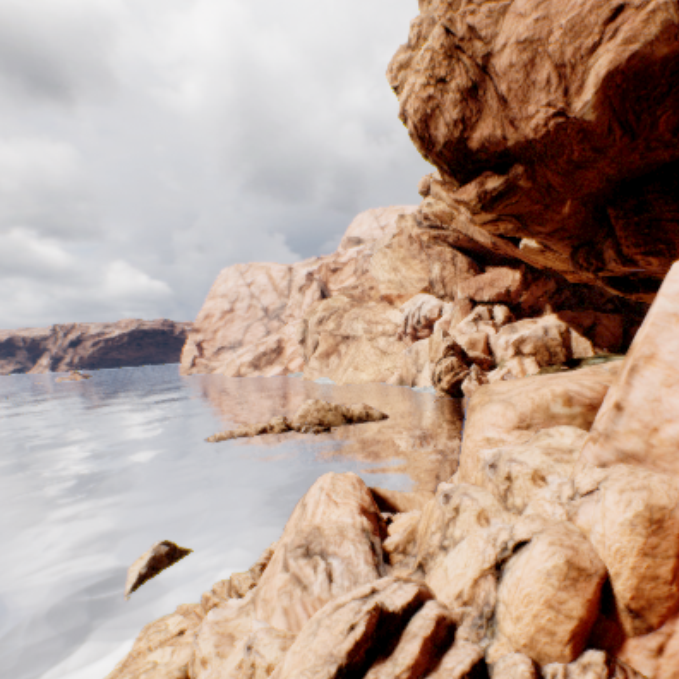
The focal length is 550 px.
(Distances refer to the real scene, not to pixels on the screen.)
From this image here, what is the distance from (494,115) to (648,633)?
116 ft

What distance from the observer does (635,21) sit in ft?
98.4

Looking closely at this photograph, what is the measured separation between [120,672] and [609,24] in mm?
36961

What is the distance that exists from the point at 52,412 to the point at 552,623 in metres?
84.3

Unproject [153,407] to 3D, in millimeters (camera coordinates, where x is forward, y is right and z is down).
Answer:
(77508, -24691, 9635)

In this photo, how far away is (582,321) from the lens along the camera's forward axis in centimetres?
6896

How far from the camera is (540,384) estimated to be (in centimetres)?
1198

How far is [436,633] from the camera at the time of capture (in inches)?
320

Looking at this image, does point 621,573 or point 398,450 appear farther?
point 398,450

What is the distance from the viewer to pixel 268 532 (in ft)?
85.5

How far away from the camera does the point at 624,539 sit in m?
7.52

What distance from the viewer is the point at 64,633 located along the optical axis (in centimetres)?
1856

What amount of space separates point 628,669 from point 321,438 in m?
40.6

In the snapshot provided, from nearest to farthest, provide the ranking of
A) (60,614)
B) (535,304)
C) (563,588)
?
(563,588), (60,614), (535,304)

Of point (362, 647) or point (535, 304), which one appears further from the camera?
point (535, 304)

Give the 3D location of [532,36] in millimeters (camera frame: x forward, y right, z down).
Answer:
(33385, 11794, -17981)

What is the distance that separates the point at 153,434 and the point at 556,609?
52819 millimetres

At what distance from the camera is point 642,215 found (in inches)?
1493

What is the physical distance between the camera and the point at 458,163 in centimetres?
4128

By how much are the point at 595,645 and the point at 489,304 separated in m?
70.0

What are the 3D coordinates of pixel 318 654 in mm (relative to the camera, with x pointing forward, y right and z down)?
(7645, -276, 4562)

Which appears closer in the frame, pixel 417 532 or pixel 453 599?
pixel 453 599

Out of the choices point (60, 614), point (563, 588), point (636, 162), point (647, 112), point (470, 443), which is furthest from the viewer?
point (636, 162)
